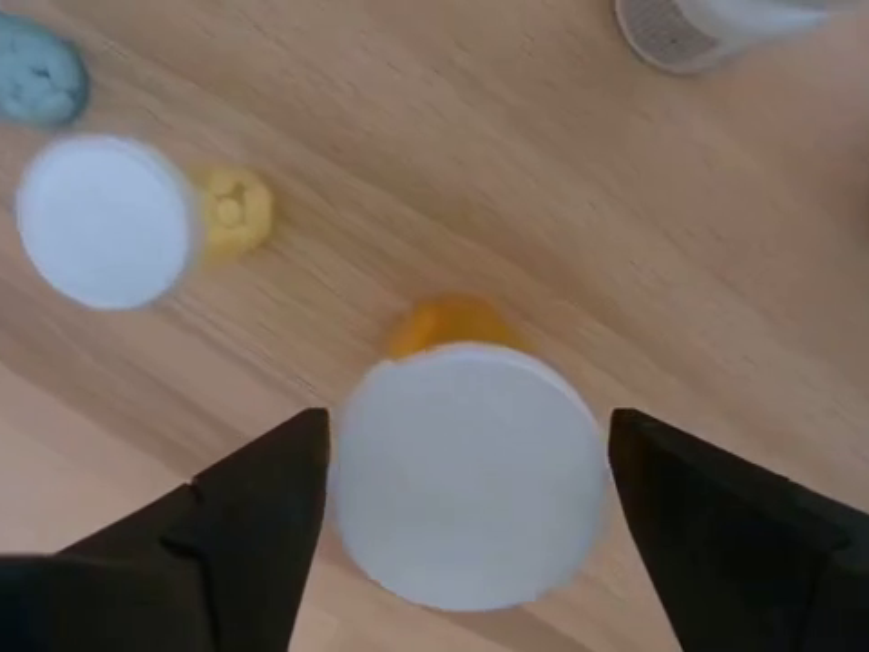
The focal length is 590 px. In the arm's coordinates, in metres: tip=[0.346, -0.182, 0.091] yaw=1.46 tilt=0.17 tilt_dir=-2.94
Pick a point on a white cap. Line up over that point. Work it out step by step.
White cap: at (471, 477)
Where the gripper would land: (475, 431)
Gap right in the image ~ -0.002 m
Gap up in the image ~ -0.001 m
Image right, in the arm's axes = (cos(yaw), sin(yaw)) = (cos(1.46), sin(1.46)) = (0.111, 0.994)
Image up, in the arm's axes = (-sin(yaw), cos(yaw)) = (-0.994, 0.111)
Move = gap right * image right + gap up * image up = -0.002 * (0.111, 0.994) + (-0.001) * (-0.994, 0.111) = (0.001, -0.002) m
Goal = tip + move = (0.346, -0.182) + (0.001, -0.002) = (0.347, -0.184) m
Distance to move = sqrt(0.001**2 + (-0.002)**2) = 0.002 m
Lined up already (within 0.02 m)? 0.002 < 0.02, so yes
